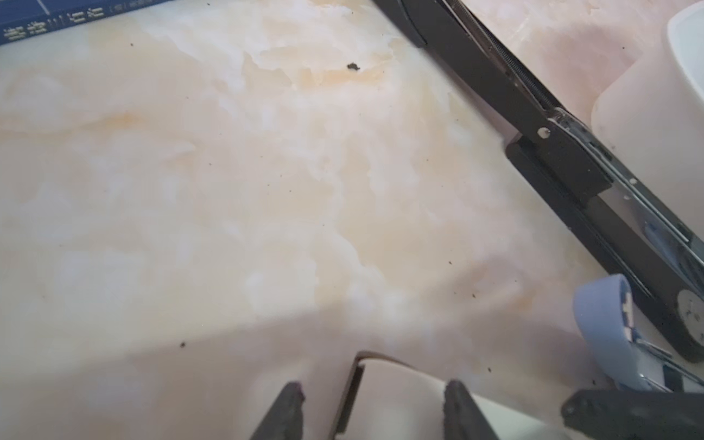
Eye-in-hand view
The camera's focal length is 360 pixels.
For this image, determine the depth of the small white stapler at pixel (x=398, y=410). (in centimeters) Format: JSON Answer: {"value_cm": 10.6}
Tell me how far into the scene the small blue stapler at pixel (x=608, y=315) sits, measured from the camera. (in centimeters) Format: JSON Answer: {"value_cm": 13.2}
Say the depth of pixel (x=344, y=129). (in centimeters) Format: JSON Answer: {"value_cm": 16.9}
I'd like the distance from the camera to pixel (x=679, y=71). (in centimeters) Format: JSON Answer: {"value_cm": 17.4}
